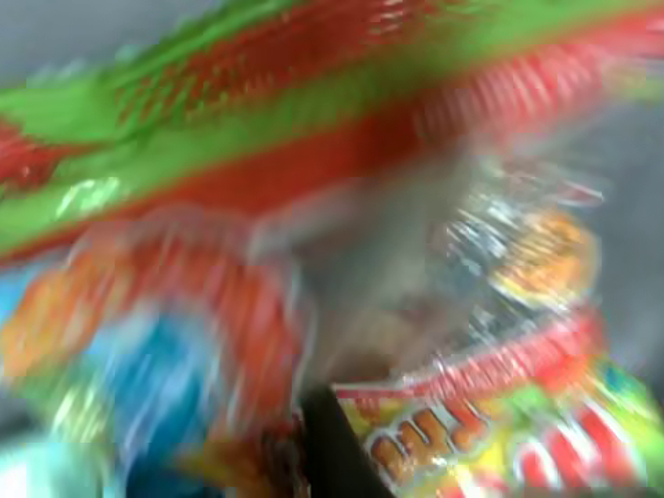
Estimate the distance between the camera and point (82, 311). Give it in inches.
3.3
Depth of the green-and-red packet at (195, 125) from the viewer, in inches?
3.5
Tell me which of point (659, 246) and point (220, 174) is more distant from the lens.
point (659, 246)
For point (388, 217) and point (39, 58), which is farther from the camera?
point (388, 217)
